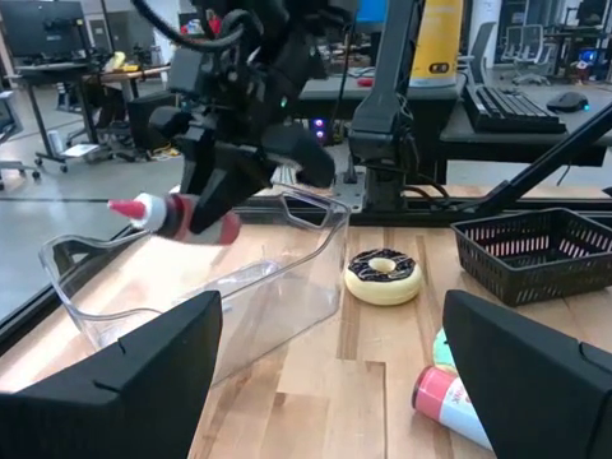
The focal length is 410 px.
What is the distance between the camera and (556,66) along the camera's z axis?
4.656 metres

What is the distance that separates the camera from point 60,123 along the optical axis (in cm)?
466.3

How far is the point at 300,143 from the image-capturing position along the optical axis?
310 mm

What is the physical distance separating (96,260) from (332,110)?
1.963 feet

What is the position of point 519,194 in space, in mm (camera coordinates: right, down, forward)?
(288, -47, 561)

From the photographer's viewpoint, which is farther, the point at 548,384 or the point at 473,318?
the point at 473,318

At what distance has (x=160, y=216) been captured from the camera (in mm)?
316

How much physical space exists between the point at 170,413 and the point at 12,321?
1.437 ft

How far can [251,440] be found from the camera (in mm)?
294

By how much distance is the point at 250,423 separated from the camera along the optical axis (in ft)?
1.005

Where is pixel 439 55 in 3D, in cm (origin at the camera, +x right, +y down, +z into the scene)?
(25.9, -33.9, 81.0)

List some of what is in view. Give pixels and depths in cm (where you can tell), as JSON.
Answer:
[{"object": "bin", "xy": [191, 296]}, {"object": "bottle", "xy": [176, 216], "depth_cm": 32.7}]

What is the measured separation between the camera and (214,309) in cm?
9.7

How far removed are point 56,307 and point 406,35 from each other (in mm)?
543

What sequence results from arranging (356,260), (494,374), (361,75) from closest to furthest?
1. (494,374)
2. (356,260)
3. (361,75)

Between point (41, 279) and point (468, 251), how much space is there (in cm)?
244.8

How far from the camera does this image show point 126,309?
1.478ft

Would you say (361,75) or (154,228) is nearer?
(154,228)
